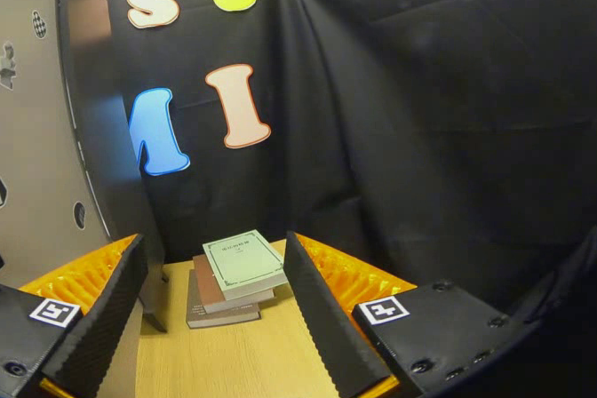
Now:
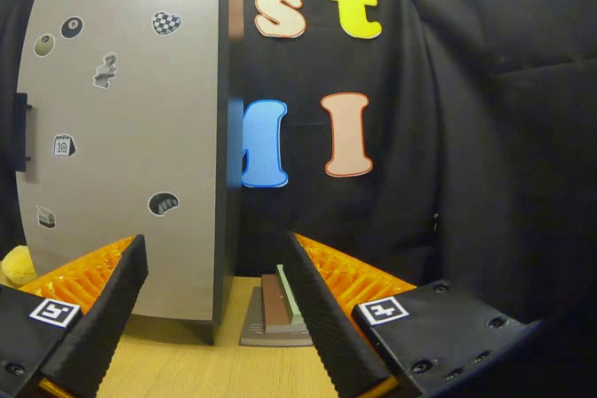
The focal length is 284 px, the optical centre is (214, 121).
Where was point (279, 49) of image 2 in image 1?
[154, 38]
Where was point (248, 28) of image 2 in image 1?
[117, 26]
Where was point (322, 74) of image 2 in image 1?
[201, 53]
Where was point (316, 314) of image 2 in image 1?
on the gripper
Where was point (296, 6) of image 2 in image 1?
out of view
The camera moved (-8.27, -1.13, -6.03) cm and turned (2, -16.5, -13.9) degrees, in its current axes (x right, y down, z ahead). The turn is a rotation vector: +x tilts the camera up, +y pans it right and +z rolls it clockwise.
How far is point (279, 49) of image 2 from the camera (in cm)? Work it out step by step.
Match in image 1: (154, 38)
Lens distortion: too large to triangulate
Depth by eye ≈ 100.2 cm
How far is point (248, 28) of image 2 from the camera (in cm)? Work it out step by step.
Match in image 1: (117, 26)
Lens distortion: too large to triangulate
Depth by eye ≈ 102.7 cm
